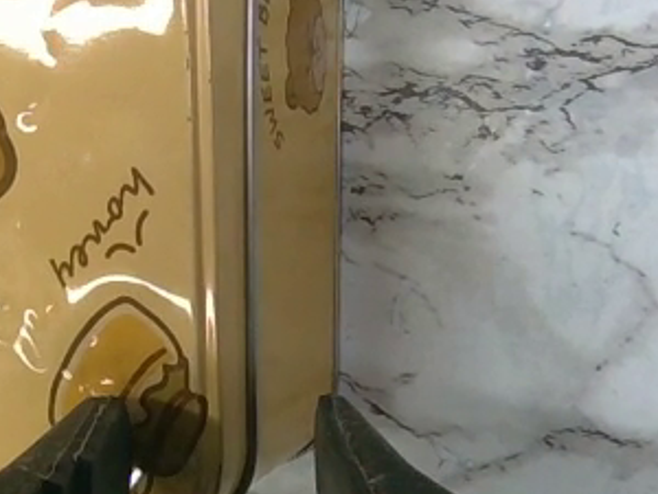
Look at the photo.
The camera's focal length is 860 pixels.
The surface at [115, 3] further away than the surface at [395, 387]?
No
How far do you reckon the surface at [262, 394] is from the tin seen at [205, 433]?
1.4 centimeters
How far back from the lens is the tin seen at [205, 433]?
14.0 centimeters
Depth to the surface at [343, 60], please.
19.3 centimeters
